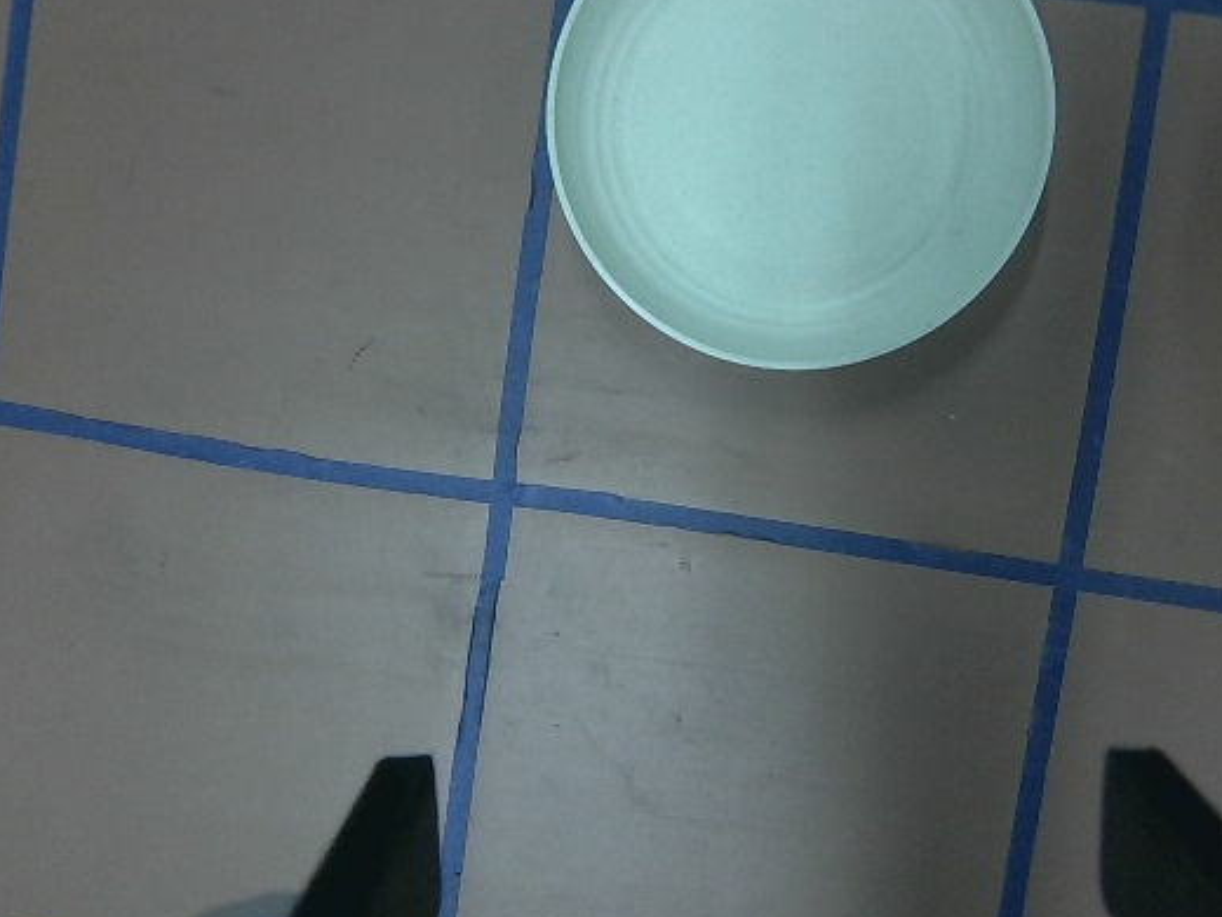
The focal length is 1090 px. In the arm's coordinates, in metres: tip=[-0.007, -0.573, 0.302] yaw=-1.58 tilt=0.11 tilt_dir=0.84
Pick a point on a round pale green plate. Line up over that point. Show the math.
Round pale green plate: at (800, 90)
Going straight down, the gripper lands at: (766, 495)
Offset right in the picture ≈ 0.016 m
Offset up in the picture ≈ 0.170 m
Picture right, in the arm's axes = (cos(yaw), sin(yaw)) = (cos(-1.58), sin(-1.58)) = (-0.009, -1.000)
Picture up, in the arm's axes = (-sin(yaw), cos(yaw)) = (1.000, -0.009)
Move = offset right · picture right + offset up · picture up = 0.016 · (-0.009, -1.000) + 0.170 · (1.000, -0.009) = (0.170, -0.018) m
New position = tip + move = (-0.007, -0.573) + (0.170, -0.018) = (0.163, -0.591) m
Length of the move = √(0.170² + (-0.018)²) = 0.171 m
Lined up already (within 0.02 m)? 0.171 ≥ 0.02, so no
